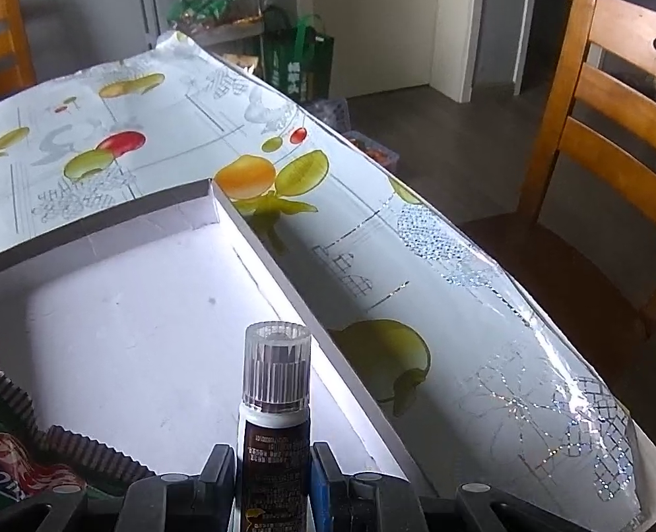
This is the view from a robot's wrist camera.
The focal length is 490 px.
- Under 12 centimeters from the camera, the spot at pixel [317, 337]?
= no
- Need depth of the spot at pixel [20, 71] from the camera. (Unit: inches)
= 45.1
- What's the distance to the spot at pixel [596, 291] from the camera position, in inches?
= 31.5
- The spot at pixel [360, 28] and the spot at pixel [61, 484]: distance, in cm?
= 222.5
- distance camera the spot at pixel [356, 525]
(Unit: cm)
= 9.0
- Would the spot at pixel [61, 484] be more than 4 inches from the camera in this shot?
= yes
